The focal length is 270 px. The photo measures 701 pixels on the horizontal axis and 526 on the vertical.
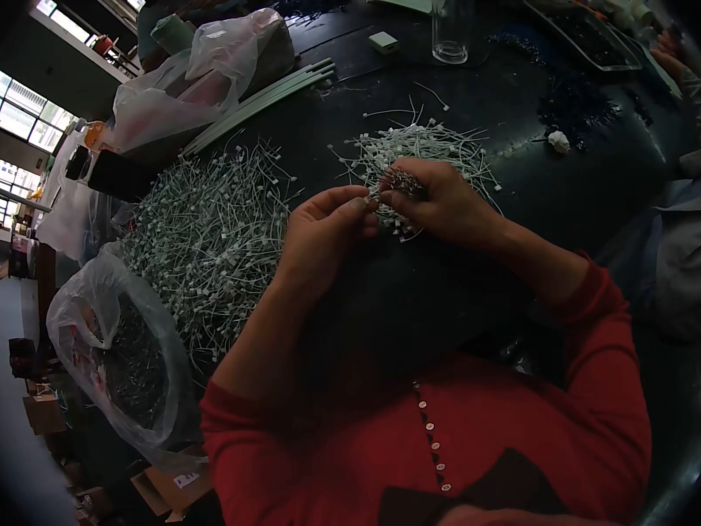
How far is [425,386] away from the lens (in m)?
0.289

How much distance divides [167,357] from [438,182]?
0.410 m

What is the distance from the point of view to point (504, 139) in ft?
1.014

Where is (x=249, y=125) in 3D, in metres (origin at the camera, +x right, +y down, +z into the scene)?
(-0.177, -0.240, 0.402)

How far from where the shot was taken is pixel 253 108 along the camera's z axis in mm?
405

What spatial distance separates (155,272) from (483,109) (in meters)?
0.589

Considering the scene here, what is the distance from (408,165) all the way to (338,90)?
257 millimetres

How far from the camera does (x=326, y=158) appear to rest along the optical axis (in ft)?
1.172

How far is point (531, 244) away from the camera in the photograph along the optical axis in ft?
0.704

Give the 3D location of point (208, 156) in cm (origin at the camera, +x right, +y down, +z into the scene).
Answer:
(-25.7, -19.5, 40.9)

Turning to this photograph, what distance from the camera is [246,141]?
393 millimetres

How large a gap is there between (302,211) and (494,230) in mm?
190

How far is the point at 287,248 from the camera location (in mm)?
257

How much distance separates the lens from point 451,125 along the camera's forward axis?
12.79 inches

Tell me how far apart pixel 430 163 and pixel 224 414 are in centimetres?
34.8

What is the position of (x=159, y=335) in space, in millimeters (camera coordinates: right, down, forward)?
(-282, 106, 313)

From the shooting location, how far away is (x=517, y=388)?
0.240 meters

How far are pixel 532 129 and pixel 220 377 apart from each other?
0.553m
